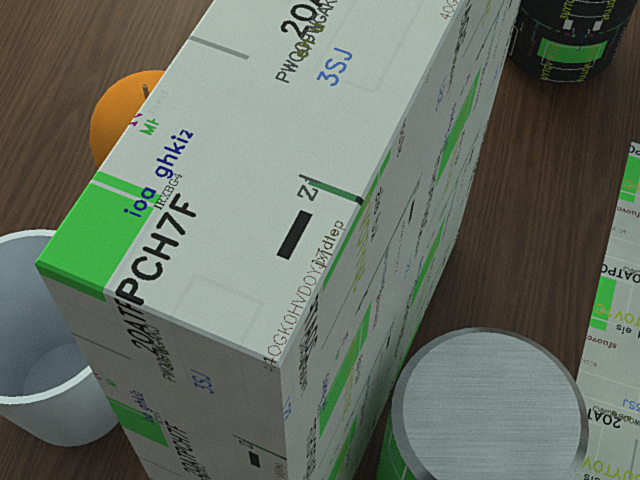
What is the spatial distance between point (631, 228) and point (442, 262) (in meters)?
0.118

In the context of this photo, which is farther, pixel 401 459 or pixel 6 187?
pixel 6 187

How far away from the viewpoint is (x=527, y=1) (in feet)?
1.722

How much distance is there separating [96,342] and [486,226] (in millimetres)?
337

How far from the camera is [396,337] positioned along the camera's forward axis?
15.17 inches

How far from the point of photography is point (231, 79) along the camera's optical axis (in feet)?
0.685

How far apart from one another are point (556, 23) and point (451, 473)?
287 mm

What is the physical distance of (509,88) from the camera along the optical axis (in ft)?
1.854

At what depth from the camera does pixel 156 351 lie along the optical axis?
19.9cm

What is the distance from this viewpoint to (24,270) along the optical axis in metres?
0.422

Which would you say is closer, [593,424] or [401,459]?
[401,459]

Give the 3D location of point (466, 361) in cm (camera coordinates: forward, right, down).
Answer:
(35.8, 5.6, 4.6)

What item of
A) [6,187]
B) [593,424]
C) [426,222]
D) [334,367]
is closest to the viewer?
[334,367]

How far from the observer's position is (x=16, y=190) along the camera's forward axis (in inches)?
20.70

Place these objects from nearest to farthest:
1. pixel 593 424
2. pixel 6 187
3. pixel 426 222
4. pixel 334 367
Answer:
pixel 334 367
pixel 426 222
pixel 593 424
pixel 6 187

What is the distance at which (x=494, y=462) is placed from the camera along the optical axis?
33.9 cm

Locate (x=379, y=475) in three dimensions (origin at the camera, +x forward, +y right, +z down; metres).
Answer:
(0.412, 0.026, 0.104)

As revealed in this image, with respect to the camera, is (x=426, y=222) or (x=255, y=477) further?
(x=426, y=222)

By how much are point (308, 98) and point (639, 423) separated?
32.4 cm

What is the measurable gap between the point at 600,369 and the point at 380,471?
13.9 centimetres

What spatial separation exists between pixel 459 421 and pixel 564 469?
0.133 feet

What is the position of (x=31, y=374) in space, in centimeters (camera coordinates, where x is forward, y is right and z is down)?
(46.7, -14.4, 6.7)

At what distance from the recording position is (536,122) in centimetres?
55.2
